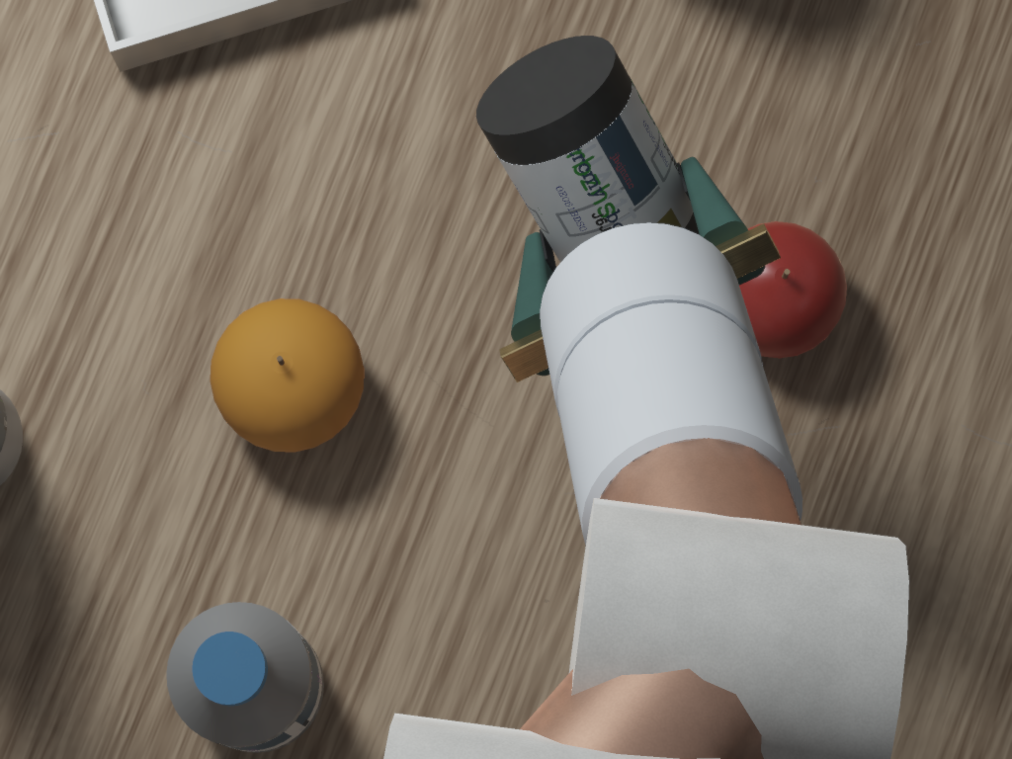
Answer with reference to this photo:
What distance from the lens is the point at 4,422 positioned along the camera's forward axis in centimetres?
117.4

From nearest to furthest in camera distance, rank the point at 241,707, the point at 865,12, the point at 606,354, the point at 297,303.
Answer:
1. the point at 606,354
2. the point at 241,707
3. the point at 297,303
4. the point at 865,12

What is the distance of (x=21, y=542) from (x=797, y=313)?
0.374 m

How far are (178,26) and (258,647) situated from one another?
1.040ft

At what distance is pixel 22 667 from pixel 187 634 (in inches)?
5.13

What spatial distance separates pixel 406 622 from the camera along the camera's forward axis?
3.953 feet

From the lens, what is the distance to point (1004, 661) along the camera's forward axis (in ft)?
3.945

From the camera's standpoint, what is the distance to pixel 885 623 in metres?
0.763

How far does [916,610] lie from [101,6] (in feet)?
1.553

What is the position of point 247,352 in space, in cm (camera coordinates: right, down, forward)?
(-11.5, -1.2, 116.4)

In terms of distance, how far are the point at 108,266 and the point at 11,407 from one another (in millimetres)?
83

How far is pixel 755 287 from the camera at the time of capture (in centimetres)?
117.5

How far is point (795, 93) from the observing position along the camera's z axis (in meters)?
1.249

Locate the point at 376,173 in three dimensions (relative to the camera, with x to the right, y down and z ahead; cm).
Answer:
(-6.2, -9.8, 124.1)

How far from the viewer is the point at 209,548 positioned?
1.210 m

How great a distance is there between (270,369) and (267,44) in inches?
7.16

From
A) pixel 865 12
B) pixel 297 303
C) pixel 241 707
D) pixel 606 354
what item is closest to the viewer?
pixel 606 354

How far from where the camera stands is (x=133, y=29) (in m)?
1.250

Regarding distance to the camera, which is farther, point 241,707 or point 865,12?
point 865,12

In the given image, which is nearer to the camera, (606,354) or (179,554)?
(606,354)

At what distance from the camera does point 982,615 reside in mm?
1206

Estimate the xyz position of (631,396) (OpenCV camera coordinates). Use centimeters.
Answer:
(4.1, 0.6, 86.4)
